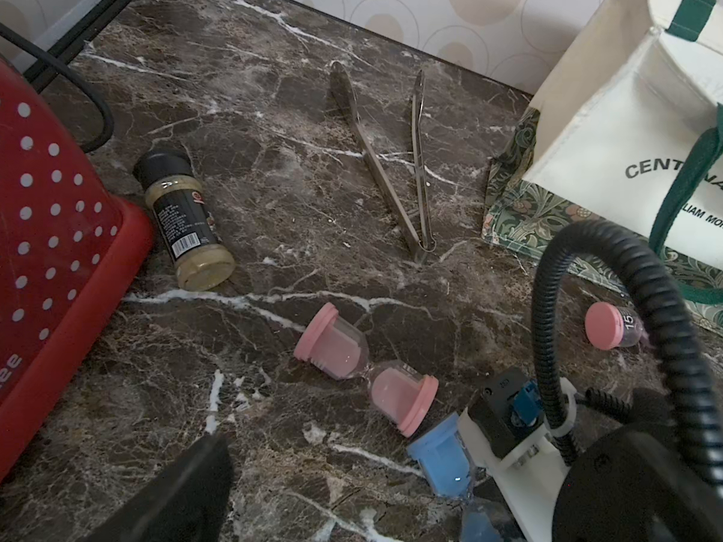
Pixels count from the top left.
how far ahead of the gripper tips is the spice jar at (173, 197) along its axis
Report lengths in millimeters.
220mm
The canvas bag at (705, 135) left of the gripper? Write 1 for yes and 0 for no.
0
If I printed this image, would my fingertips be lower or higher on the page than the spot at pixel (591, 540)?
higher
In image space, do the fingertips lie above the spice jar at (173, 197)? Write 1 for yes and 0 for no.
0
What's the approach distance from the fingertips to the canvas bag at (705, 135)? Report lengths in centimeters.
20.3cm
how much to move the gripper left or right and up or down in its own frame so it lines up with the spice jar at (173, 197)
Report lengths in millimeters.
188mm left and 29mm down
